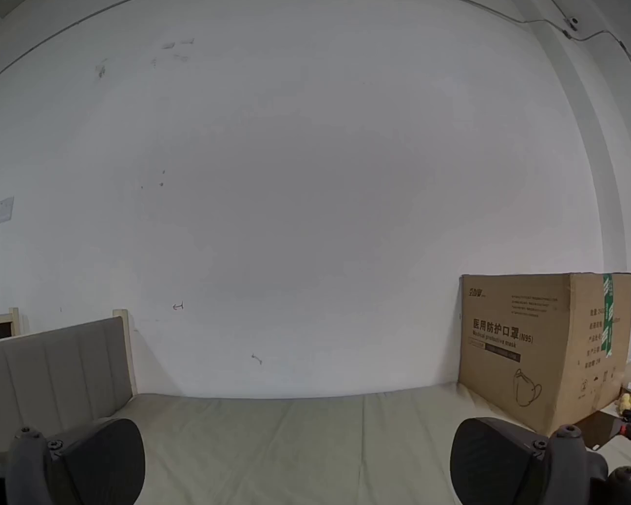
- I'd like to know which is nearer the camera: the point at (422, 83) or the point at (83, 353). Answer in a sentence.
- The point at (83, 353) is closer.
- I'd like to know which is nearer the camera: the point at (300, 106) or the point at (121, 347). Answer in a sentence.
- The point at (121, 347) is closer.
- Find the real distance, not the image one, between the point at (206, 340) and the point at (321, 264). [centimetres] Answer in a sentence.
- That's roughly 57.0 centimeters.
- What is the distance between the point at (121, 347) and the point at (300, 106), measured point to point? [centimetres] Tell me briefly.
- Around 132.1 centimeters, point to point.
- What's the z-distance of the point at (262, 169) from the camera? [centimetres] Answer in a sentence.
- It's roughly 113.2 centimeters from the lens.
